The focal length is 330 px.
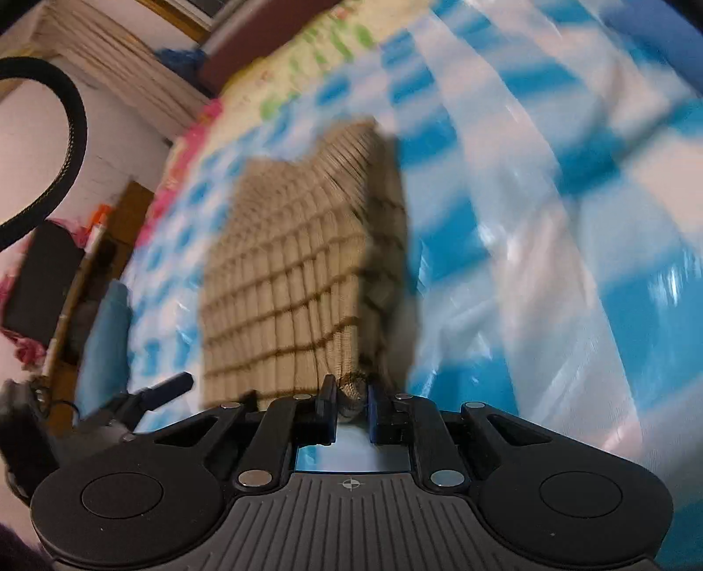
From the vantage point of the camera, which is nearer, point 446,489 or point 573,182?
point 446,489

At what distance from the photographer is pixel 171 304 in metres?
0.414

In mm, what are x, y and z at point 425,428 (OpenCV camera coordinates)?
(18, 31, 75)

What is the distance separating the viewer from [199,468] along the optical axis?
2.23 inches

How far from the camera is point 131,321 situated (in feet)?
1.789

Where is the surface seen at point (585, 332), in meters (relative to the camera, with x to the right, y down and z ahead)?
(0.098, 0.012, 0.113)

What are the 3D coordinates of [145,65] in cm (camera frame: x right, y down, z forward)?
(-145.4, -168.0, 148.9)

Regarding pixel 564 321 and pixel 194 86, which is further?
pixel 194 86

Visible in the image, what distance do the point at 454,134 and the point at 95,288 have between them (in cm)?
154.8

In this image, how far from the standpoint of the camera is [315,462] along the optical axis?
0.167 m

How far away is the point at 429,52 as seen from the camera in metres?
0.289

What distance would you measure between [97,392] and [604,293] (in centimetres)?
66.7

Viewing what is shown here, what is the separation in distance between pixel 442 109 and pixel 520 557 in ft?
0.946

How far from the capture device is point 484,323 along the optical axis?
5.59 inches

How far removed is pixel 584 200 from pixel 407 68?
286mm

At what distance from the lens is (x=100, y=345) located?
484 mm

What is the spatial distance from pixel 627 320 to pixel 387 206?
145mm

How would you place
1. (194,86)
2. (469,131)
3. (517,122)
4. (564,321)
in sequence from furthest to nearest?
(194,86)
(469,131)
(517,122)
(564,321)

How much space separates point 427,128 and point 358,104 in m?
0.145

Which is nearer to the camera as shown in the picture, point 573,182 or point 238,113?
point 573,182

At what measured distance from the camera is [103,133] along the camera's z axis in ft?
5.238

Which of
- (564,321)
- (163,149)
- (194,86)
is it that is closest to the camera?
(564,321)

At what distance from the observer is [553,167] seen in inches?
5.88
